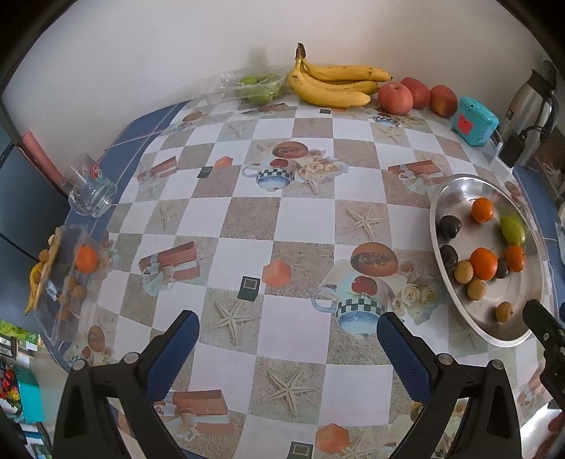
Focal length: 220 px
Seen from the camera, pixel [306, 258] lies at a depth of 227 mm.
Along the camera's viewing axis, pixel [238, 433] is 151 mm out.
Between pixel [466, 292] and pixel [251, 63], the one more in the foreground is pixel [466, 292].
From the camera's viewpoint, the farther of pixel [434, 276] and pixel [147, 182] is pixel [147, 182].
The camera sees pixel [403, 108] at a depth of 307 mm.
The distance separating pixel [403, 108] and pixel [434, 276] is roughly 323 mm.
